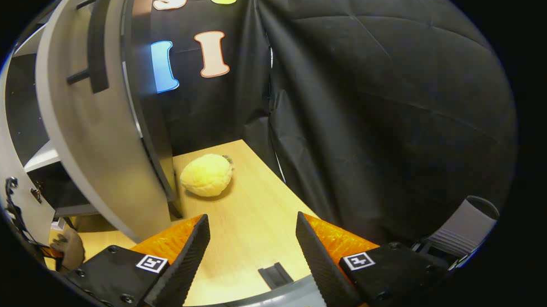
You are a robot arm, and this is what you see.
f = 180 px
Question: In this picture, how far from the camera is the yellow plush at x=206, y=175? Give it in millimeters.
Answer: Roughly 518 mm.

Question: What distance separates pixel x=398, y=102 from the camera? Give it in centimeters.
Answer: Roughly 46.9 cm.

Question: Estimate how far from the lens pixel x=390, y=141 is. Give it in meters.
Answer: Roughly 0.570 m.

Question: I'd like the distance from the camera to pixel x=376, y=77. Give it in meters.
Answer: Roughly 0.486 m.

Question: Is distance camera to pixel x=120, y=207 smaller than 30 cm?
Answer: Yes.

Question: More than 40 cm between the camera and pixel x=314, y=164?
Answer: Yes.

